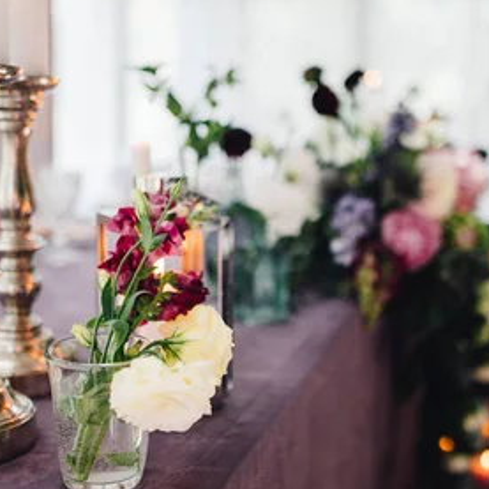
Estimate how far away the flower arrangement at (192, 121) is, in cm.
92.2
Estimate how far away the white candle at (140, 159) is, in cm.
81.2
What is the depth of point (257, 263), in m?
1.113
